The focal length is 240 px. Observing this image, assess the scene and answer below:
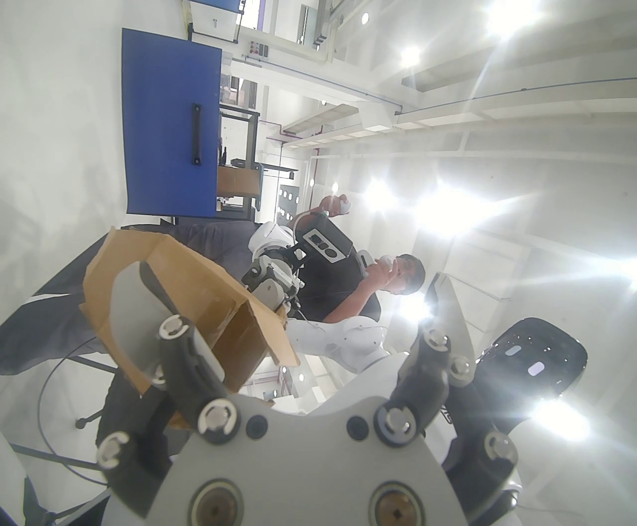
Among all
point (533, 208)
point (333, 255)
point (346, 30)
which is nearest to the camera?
point (333, 255)

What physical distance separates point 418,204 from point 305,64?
3.875 meters

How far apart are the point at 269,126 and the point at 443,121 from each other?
15.006 ft

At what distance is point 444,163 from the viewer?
5.113 meters

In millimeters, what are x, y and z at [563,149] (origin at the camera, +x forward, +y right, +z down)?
(3277, 3858, -1721)

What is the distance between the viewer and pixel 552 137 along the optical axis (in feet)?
11.130

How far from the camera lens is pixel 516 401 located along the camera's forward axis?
0.439 m

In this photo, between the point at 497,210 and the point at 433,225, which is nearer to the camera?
the point at 497,210

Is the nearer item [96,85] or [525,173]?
[96,85]

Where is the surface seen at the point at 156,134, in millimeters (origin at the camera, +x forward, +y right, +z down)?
(513, -342, -286)

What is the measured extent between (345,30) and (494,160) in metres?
4.121

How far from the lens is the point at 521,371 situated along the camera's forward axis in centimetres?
45.4

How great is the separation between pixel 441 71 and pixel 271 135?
177.11 inches

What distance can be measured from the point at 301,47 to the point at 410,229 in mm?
4502

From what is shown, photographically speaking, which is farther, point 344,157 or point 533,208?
point 344,157

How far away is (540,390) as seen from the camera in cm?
42.7

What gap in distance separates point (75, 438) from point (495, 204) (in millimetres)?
6098

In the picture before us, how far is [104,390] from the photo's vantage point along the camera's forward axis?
5.344ft

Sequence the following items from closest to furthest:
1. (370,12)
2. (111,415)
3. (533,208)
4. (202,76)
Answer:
1. (202,76)
2. (111,415)
3. (533,208)
4. (370,12)

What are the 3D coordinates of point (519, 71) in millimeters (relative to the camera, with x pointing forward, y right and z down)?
(3449, 3385, -3074)

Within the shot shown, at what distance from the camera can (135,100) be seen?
18.54 inches

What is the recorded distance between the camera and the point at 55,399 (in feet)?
3.714

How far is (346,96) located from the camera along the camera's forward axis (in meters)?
5.288
